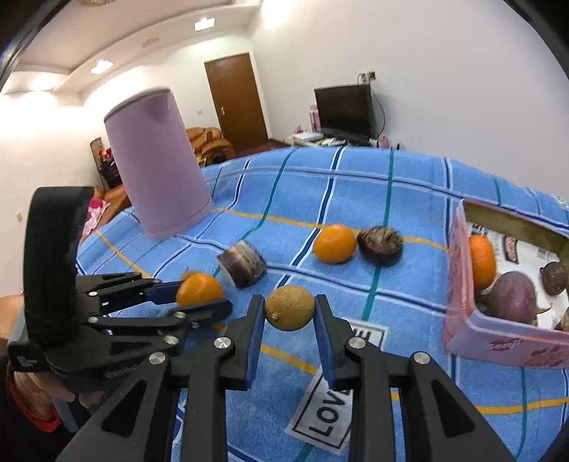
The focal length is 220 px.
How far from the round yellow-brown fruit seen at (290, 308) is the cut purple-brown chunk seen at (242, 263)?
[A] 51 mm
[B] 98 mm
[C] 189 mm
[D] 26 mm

B

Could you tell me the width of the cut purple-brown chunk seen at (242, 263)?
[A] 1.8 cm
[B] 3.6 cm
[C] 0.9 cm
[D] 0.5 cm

B

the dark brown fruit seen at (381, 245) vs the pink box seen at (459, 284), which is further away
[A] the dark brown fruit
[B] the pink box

A

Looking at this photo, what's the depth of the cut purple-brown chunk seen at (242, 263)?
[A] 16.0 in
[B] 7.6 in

B

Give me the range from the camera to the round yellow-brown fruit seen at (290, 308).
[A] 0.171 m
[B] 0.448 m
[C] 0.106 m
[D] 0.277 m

C

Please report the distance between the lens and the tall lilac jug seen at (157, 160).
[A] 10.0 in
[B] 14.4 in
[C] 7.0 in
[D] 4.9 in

A

